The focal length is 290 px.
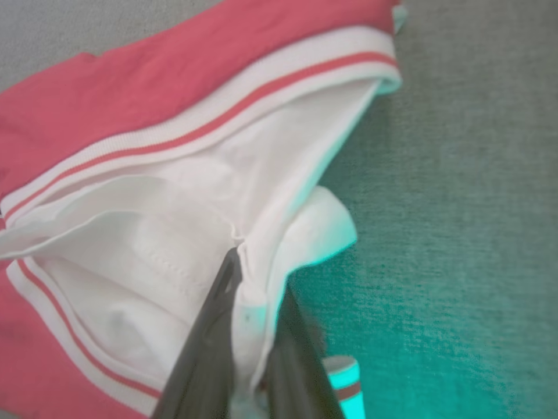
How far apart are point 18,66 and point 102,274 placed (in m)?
0.179

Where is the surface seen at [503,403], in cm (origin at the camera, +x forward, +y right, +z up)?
(7.8, 6.2, -5.3)

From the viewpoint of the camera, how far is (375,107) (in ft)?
0.356

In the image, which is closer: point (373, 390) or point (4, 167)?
point (373, 390)

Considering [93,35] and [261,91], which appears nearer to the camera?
[261,91]

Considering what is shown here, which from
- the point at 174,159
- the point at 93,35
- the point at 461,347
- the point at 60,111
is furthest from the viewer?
the point at 93,35

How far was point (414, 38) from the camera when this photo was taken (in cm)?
11.4

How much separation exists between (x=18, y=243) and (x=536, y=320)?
17.7 centimetres

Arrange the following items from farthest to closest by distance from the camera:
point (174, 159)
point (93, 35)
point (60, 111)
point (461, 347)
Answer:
point (93, 35) > point (60, 111) > point (174, 159) > point (461, 347)

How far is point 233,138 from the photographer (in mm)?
99

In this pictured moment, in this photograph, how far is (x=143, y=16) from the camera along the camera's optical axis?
0.508 feet

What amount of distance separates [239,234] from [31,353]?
10.3 cm

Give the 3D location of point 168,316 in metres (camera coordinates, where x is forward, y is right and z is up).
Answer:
(0.088, -0.036, -0.035)

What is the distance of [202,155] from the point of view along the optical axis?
10.2 cm

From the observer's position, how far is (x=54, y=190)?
0.106 m

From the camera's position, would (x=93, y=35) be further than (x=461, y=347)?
Yes

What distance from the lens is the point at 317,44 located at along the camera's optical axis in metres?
0.096

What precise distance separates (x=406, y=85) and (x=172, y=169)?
0.088 meters

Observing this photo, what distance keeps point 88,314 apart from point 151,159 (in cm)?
6.1

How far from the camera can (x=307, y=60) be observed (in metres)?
0.095

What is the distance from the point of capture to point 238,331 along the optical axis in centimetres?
6.7

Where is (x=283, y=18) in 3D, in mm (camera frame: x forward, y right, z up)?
(104, 1, 66)

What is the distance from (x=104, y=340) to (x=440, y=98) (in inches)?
5.62
